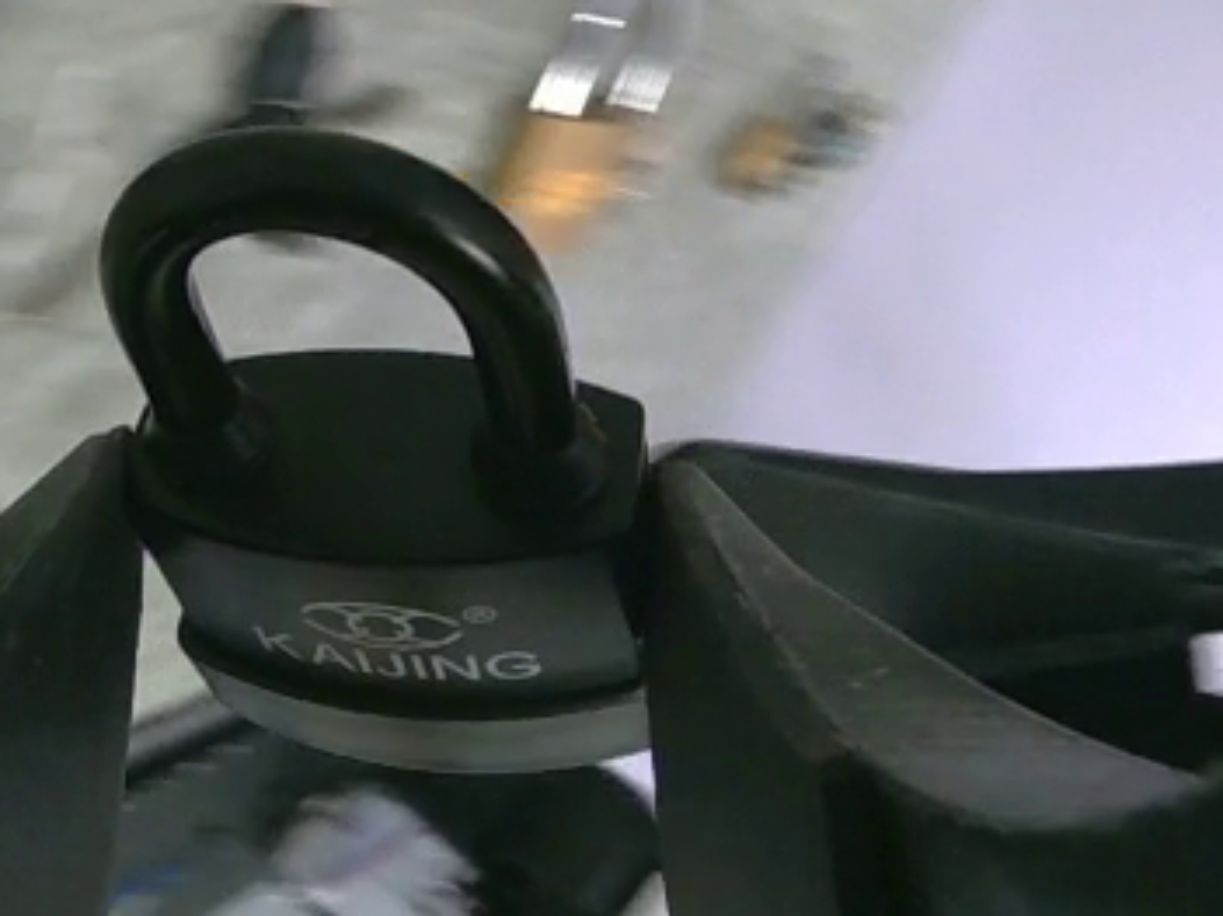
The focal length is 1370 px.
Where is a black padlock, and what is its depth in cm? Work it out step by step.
Pixel: (388, 534)
Endpoints: (134, 451), (642, 451)
Size in the image = 642 - 134 = 508 px
True size ≈ 5.0 cm
Depth = focal length * true size / size in the image = 1370 * 5.0 / 508 = 13.5 cm
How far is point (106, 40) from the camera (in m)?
0.250
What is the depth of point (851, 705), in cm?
8.2
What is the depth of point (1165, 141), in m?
0.725
